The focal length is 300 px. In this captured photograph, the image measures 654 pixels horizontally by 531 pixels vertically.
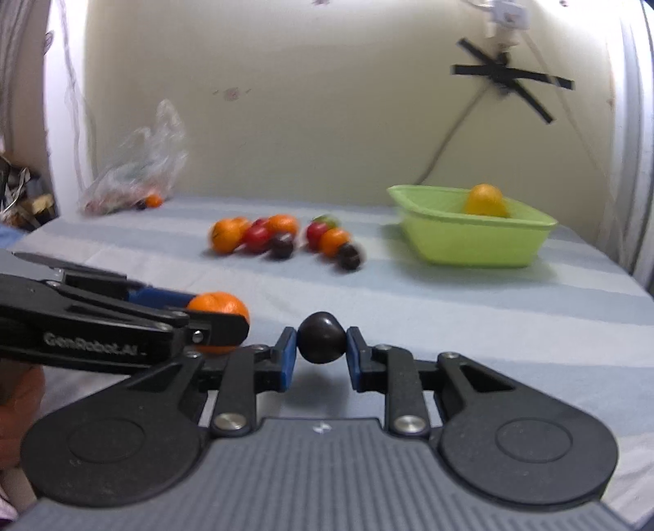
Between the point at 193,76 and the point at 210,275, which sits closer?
the point at 210,275

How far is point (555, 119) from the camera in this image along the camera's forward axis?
352 mm

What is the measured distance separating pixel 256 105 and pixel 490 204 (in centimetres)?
43.9

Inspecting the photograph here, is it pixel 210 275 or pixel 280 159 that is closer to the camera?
pixel 210 275

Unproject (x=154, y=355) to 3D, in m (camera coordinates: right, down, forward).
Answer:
(-0.059, 0.033, 0.095)

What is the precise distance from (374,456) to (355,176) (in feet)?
1.672

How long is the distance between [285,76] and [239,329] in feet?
1.625

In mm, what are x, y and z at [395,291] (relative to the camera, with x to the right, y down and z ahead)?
(62, 23, 245)

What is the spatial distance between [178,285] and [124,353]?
186 millimetres

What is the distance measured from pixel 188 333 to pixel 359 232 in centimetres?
29.0

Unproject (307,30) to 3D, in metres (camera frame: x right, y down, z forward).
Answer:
(-0.022, -0.411, 0.421)

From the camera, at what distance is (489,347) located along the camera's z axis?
175 millimetres

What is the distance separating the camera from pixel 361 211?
48.3 cm

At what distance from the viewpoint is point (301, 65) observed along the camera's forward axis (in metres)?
0.456

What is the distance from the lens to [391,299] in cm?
23.5

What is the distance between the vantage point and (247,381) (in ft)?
0.246

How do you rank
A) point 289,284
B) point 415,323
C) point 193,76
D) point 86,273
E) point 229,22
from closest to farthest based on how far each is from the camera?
point 86,273 < point 415,323 < point 289,284 < point 229,22 < point 193,76

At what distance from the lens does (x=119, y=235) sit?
400 millimetres

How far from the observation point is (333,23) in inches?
15.91

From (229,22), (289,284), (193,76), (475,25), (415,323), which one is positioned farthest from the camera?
(193,76)

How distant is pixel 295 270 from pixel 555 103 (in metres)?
0.498

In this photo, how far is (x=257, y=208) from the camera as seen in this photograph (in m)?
0.505

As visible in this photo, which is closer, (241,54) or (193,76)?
(241,54)
